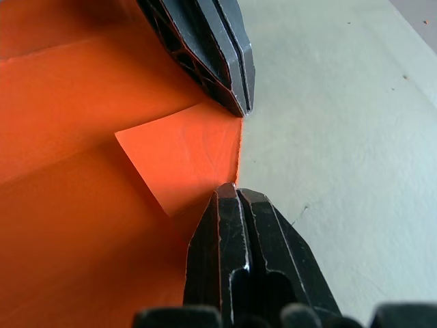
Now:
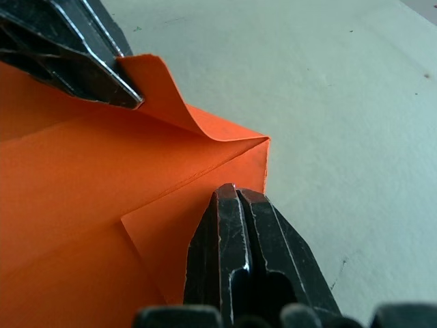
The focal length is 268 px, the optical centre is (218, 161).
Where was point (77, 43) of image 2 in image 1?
moved
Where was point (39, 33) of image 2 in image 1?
moved
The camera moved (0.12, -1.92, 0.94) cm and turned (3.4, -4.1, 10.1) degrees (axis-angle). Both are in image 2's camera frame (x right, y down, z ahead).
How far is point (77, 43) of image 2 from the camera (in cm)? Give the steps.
In image 1: it moved, so can't triangulate
Estimated depth: about 7.1 cm
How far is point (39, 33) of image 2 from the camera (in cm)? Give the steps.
In image 1: it moved, so can't triangulate
Estimated depth: about 6.8 cm
